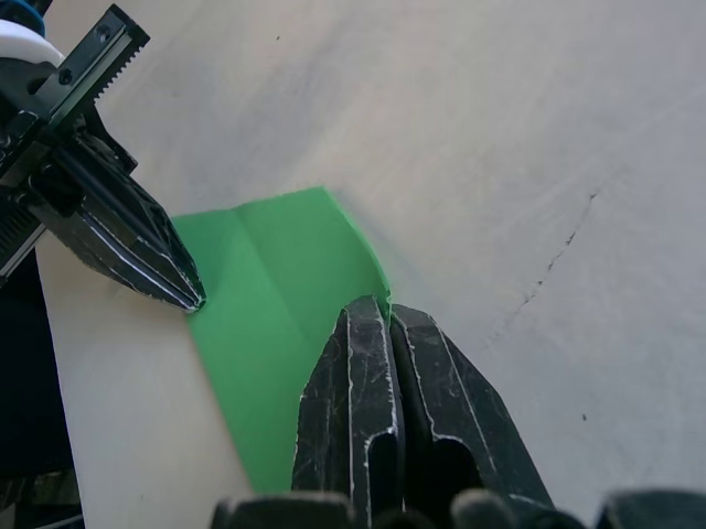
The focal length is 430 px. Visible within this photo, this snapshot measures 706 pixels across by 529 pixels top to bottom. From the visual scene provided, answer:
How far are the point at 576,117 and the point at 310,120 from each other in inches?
3.78

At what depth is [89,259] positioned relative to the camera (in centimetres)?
15.5

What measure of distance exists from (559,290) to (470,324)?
2.2cm

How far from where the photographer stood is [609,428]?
0.274ft

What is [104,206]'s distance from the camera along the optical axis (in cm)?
14.5

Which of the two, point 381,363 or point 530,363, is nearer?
point 381,363

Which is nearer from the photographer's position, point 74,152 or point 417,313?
point 417,313

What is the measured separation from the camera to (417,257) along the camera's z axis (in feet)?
0.392

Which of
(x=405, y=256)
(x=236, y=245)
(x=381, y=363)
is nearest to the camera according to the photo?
(x=381, y=363)

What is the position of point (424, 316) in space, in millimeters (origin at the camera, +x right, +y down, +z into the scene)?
(14, 11, 83)

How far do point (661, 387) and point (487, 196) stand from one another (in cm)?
5.8

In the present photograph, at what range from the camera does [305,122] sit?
6.69 inches

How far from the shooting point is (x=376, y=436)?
0.188 ft

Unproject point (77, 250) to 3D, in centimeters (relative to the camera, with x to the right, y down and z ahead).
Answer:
(-10.1, -0.4, 15.6)

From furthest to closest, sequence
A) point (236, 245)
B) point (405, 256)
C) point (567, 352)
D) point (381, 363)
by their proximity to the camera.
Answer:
point (236, 245) → point (405, 256) → point (567, 352) → point (381, 363)

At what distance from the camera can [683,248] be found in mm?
89

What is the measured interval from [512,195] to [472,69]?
1.87 inches

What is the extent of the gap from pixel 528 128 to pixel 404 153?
3.7 cm

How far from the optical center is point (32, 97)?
0.141m

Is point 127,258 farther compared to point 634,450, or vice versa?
point 127,258

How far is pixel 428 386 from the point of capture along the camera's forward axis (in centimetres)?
6.5

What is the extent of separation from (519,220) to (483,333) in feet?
0.098

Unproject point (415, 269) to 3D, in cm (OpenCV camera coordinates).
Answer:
(1.7, 0.2, 11.8)
